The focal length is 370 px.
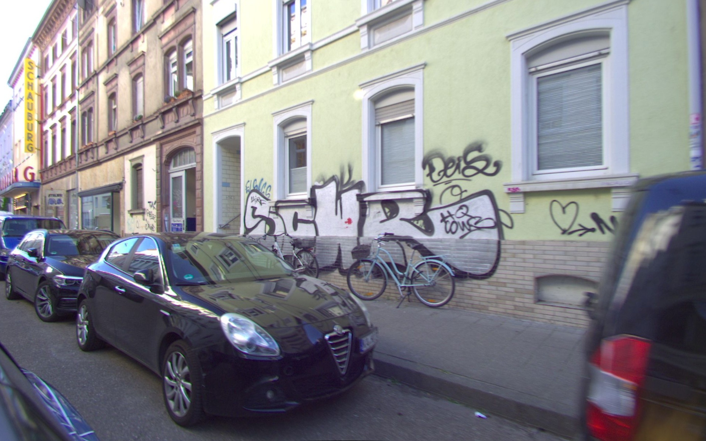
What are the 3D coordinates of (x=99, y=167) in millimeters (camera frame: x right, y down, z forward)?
(-11789, -2377, 17416)

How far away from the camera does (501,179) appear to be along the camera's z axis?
5.26 m

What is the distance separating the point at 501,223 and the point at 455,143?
1409 millimetres

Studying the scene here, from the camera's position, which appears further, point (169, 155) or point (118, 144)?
point (118, 144)

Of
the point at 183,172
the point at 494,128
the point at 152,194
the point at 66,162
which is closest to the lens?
the point at 494,128

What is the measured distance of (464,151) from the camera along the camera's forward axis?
565 centimetres

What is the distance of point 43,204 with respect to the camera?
1014 inches

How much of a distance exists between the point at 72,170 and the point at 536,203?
24.0 m

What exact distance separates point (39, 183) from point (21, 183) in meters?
1.24

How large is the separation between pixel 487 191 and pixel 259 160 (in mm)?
5704

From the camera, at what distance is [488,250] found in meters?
5.34

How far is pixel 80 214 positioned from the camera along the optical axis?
19492mm

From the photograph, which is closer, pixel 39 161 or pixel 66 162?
pixel 66 162

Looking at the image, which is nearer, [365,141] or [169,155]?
[365,141]

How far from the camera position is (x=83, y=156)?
1914 centimetres

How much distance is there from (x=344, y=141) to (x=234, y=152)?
16.2 feet

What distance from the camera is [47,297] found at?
19.0 feet

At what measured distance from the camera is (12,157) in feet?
117

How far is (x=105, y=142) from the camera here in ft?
54.6

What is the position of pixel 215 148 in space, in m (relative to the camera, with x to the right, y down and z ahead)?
(-3.75, -1.96, 10.41)

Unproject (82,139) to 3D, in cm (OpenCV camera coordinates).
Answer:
(-1402, -408, 1939)

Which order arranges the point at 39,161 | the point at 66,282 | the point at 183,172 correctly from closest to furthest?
the point at 66,282, the point at 183,172, the point at 39,161

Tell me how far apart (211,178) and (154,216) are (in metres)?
4.14
